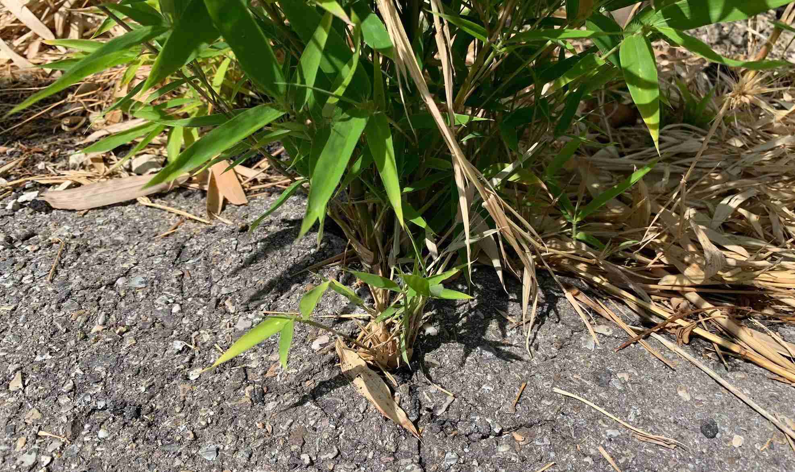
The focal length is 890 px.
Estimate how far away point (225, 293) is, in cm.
91.7
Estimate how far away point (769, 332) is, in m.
0.905
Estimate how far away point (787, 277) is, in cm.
93.1
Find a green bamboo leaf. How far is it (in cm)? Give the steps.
Pixel: (94, 63)
Edges: (6, 115), (159, 26)
Span in the image = sqrt((159 - 6)^2 + (115 - 26)^2) = 177 px
True span ≈ 13.0 cm
Depth = focal length * true span / span in the image = 890 * 13.0 / 177 = 65.4 cm
